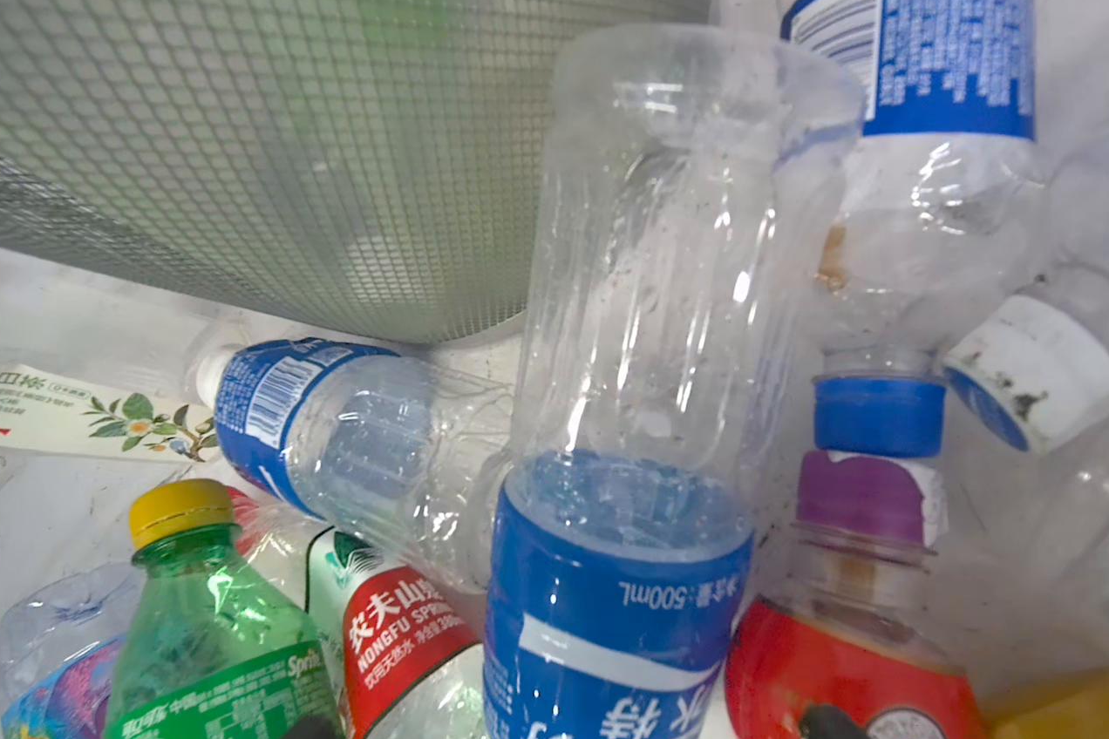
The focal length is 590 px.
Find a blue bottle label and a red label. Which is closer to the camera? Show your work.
Blue bottle label: pixel (273, 371), depth ≈ 20.4 cm
Red label: pixel (796, 669), depth ≈ 13.2 cm
Comparison: 13.2 < 20.4
Closer: red label
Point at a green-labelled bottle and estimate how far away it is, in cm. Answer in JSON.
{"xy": [221, 676], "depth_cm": 16.5}
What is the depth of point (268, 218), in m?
0.134
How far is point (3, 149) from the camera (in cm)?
9.7
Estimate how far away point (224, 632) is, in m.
0.172
